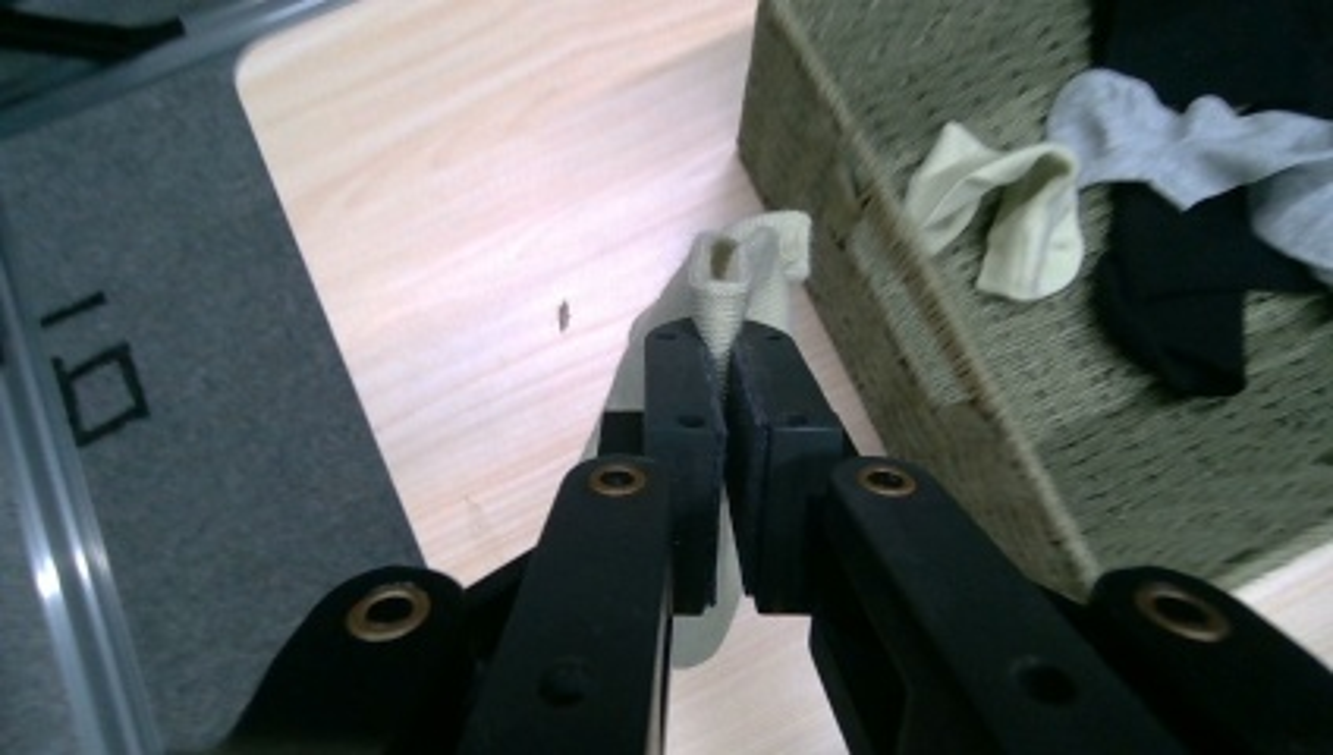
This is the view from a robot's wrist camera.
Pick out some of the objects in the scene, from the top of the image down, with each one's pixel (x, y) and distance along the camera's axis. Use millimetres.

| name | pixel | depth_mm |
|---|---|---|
| black sock | [1171, 287] | 332 |
| woven storage basket | [1070, 454] | 335 |

